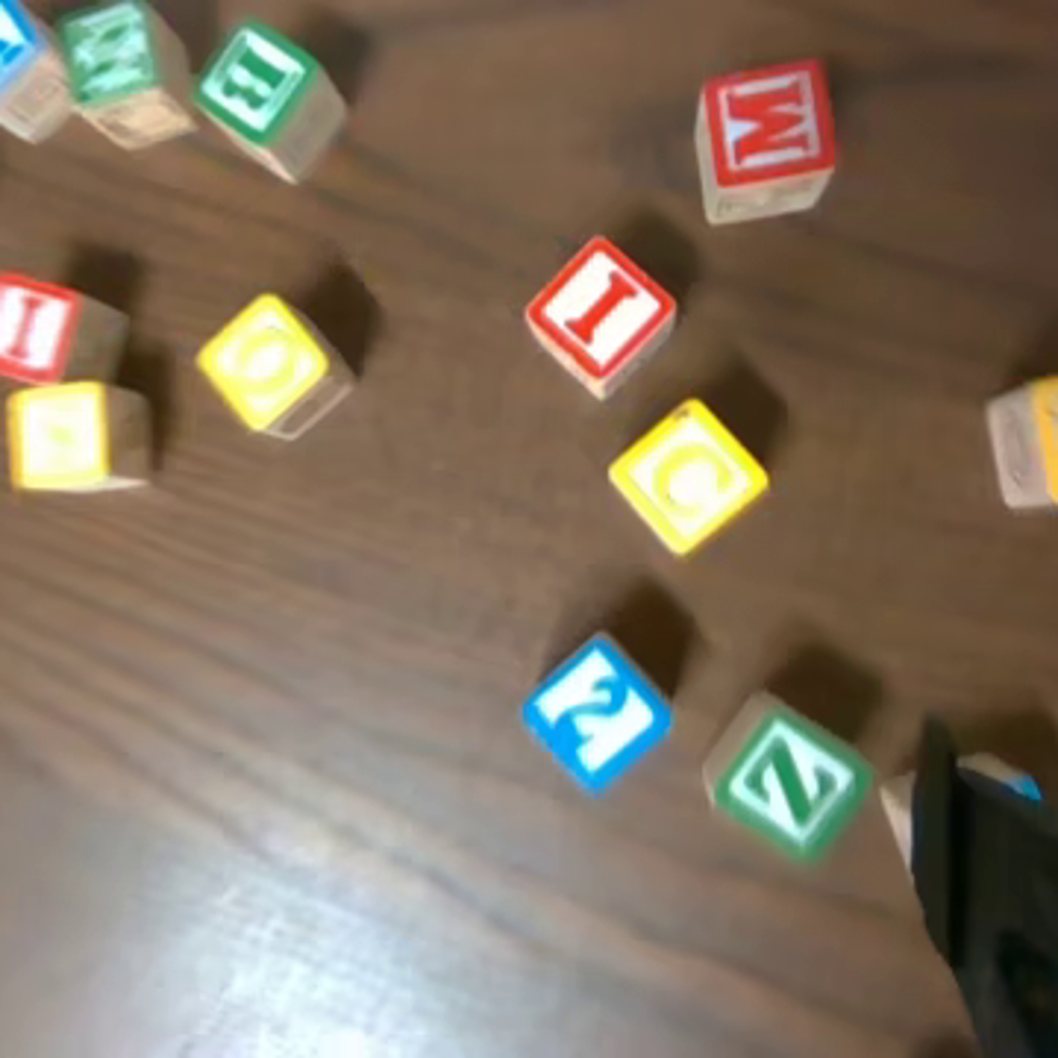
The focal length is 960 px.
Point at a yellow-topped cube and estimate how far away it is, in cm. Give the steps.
Pixel: (689, 474)
Edges: (649, 430), (727, 522)
Size in the image = √((727 − 649)² + (522 − 430)²) = 121 px
Actual size ≈ 3.1 cm
Depth = focal length × actual size ÷ size in the image = 960 × 3.1 ÷ 121 = 24.6 cm
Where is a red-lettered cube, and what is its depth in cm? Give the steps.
Pixel: (768, 130)
Edges: (755, 70), (776, 213)
Size in the image = √((776 − 755)² + (213 − 70)²) = 145 px
Actual size ≈ 3.8 cm
Depth = focal length × actual size ÷ size in the image = 960 × 3.8 ÷ 145 = 25.2 cm
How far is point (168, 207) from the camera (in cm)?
31.6
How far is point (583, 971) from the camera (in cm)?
28.2
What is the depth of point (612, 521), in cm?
28.2
